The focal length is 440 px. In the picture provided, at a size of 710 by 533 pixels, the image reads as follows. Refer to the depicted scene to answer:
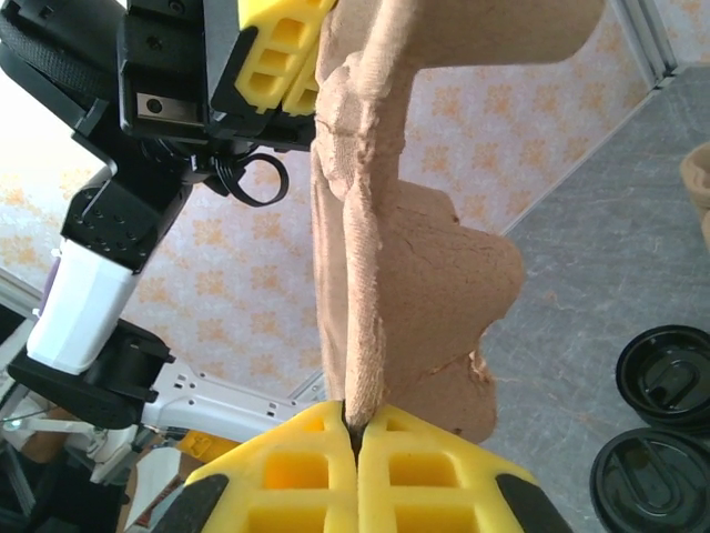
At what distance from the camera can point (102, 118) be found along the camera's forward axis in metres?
0.251

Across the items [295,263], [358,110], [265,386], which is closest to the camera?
[358,110]

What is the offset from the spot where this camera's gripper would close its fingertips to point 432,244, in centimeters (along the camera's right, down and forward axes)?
(1.8, -4.0, 1.6)

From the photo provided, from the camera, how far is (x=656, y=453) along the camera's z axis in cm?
29.7

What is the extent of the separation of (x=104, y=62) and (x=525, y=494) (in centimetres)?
26.4

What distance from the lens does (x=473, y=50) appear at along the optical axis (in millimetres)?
81

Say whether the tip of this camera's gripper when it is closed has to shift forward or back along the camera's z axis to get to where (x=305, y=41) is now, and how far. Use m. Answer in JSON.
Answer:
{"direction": "forward", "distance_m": 0.050}

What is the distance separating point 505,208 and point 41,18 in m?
0.747

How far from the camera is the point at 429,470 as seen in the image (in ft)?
0.231

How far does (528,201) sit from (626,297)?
0.345m

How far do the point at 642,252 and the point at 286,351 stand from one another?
60.7cm

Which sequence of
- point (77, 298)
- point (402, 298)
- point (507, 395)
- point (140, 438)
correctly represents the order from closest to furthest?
point (402, 298), point (77, 298), point (507, 395), point (140, 438)

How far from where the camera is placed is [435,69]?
2.260 feet

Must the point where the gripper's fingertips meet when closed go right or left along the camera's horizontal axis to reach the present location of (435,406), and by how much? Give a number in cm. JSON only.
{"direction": "right", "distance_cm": 2.2}

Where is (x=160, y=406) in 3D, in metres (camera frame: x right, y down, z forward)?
(-0.202, 0.146, 0.437)

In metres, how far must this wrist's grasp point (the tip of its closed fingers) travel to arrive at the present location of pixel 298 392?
0.804

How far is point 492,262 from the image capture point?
11.7cm

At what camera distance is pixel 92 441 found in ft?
4.016

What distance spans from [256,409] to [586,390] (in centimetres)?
36.9

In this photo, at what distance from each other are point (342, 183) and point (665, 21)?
2.905 feet

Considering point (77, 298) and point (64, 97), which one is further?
point (77, 298)

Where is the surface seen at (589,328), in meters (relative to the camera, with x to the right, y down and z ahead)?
(0.281, 0.080, 0.527)

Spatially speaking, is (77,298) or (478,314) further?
(77,298)

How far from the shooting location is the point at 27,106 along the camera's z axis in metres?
0.591

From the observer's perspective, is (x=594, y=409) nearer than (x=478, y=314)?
No

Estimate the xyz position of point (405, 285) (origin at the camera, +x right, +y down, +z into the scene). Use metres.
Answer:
(0.011, 0.005, 0.103)

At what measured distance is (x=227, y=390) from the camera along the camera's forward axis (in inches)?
19.10
